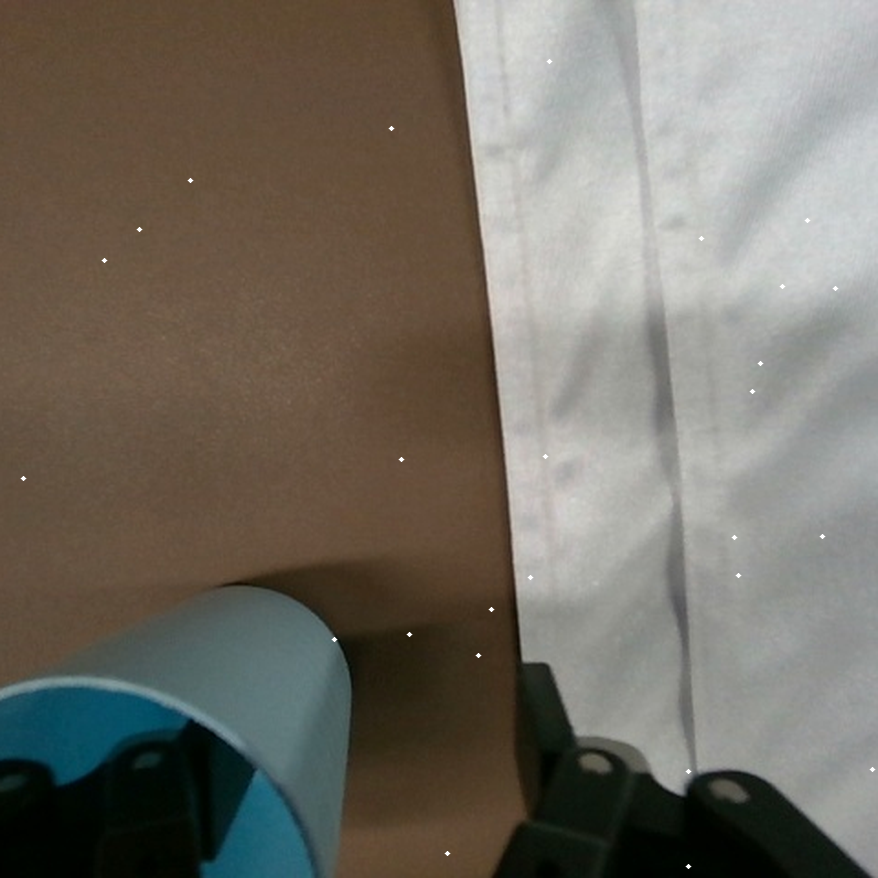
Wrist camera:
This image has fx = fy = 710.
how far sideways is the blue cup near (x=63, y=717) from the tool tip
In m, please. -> Just about 0.071 metres to the left.
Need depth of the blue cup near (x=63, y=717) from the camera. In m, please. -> Maybe 0.153 metres.
